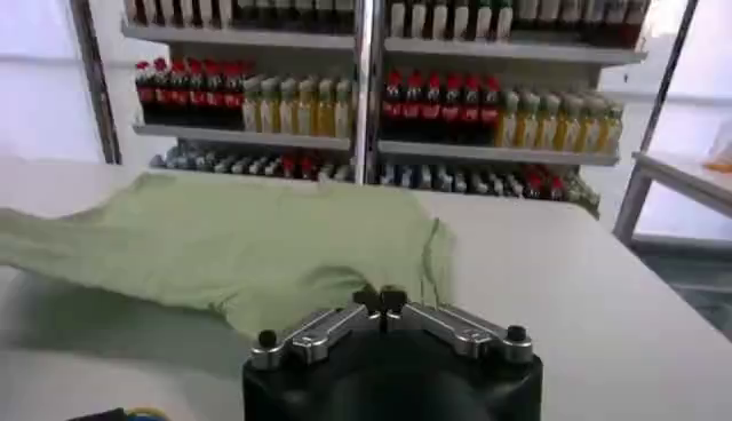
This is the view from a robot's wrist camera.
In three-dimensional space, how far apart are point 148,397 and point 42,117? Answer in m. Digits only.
2.682
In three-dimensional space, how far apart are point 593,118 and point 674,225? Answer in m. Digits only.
1.298
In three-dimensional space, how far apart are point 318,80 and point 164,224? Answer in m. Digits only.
1.105
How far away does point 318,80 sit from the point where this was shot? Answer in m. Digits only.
1.514
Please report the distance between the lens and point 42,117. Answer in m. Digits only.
2.200
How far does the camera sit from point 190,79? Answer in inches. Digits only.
57.1
